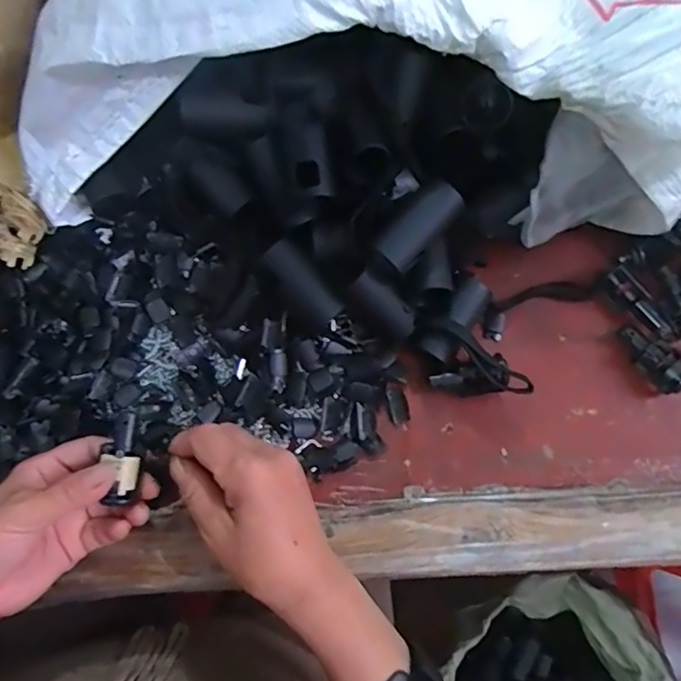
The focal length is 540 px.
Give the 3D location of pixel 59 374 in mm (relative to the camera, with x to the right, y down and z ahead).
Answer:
(-194, 23, 376)

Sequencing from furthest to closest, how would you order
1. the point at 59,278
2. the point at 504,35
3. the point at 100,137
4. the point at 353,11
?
the point at 59,278 > the point at 100,137 > the point at 504,35 > the point at 353,11

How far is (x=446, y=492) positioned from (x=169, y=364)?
0.211 metres

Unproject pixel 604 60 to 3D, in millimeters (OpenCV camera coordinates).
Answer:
(144, -153, 298)

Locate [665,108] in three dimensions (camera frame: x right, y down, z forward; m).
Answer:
(0.173, -0.123, 0.290)

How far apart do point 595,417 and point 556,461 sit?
0.139 ft

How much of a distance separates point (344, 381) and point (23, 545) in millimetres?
211

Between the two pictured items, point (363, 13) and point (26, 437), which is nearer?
point (363, 13)

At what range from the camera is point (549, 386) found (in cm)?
38.9

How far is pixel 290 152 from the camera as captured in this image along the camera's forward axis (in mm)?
337

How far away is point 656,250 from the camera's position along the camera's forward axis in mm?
389

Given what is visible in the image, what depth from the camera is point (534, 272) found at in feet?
1.331

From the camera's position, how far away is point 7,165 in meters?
0.392

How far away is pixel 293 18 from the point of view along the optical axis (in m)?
0.260

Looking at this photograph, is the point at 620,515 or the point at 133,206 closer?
the point at 620,515

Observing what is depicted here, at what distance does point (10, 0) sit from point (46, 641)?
17.66 inches

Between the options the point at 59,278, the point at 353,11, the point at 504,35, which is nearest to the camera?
the point at 353,11

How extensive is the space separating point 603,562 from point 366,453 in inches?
6.48

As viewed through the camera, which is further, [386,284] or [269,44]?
[386,284]

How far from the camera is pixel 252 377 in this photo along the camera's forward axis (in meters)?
0.375

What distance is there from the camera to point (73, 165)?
0.355 meters

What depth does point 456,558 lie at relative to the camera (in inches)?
13.67

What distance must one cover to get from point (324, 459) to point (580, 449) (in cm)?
17.7
